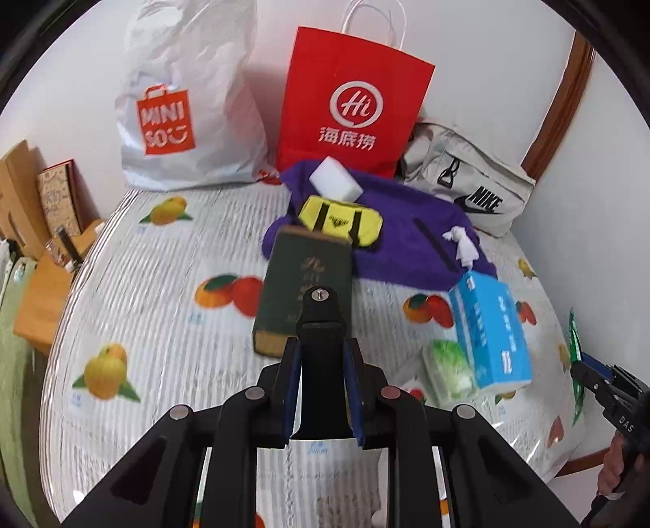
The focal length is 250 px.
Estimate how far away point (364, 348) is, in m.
0.260
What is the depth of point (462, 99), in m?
0.397
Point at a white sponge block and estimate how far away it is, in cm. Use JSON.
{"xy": [335, 179], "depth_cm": 36.0}
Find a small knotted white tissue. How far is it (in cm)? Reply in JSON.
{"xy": [461, 244], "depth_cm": 37.6}
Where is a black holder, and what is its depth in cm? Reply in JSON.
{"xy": [321, 366], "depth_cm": 12.0}
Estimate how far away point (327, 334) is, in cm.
12.6
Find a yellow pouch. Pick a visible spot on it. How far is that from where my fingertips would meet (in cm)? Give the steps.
Where the fingertips would meet: at (320, 347), depth ≈ 13.1 cm
Yellow pouch: at (341, 221), depth ≈ 33.3 cm
Forward = object depth - fingertip depth = 33.3 - 13.1 = 20.2 cm
Right of the fingertips ≈ 2.8 cm
Down from the fingertips ≈ -11.7 cm
Straight-line distance = √(forward² + right² + down²) = √(20.2² + 2.8² + (-11.7)²) = 23.5 cm
